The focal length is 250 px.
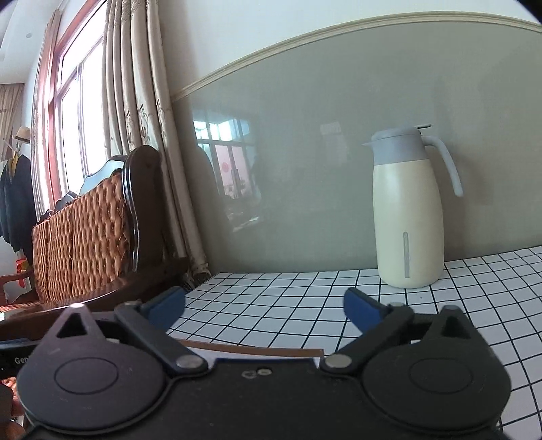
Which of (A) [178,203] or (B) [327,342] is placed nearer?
(B) [327,342]

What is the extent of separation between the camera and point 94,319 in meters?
0.069

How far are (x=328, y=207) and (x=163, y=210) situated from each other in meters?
0.451

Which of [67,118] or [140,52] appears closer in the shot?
[140,52]

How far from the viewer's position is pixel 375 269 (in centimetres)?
49.6

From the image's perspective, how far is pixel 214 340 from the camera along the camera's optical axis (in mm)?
362

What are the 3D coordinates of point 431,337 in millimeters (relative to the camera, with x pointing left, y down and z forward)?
(-52, 34, 62)

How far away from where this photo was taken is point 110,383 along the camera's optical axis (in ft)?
0.136

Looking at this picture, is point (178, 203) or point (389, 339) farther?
point (178, 203)

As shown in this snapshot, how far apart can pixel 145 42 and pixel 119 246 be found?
0.675 m

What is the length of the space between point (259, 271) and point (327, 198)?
0.875ft

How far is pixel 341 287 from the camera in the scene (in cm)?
45.7

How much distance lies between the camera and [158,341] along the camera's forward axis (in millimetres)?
64

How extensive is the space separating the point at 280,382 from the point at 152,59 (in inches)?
34.31

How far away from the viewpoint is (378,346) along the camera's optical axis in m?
0.062

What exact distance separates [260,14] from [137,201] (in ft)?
2.041

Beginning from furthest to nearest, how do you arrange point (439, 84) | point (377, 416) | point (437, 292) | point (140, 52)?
point (140, 52)
point (439, 84)
point (437, 292)
point (377, 416)

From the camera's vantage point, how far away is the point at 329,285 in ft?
1.564

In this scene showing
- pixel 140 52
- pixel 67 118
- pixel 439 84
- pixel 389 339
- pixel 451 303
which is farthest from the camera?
pixel 67 118

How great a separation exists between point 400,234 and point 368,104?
291 mm

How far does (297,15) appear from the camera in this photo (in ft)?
1.550

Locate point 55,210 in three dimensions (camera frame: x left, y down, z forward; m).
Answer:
(1.168, -0.111, 1.035)

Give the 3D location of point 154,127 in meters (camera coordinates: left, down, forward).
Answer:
(0.328, -0.302, 0.651)
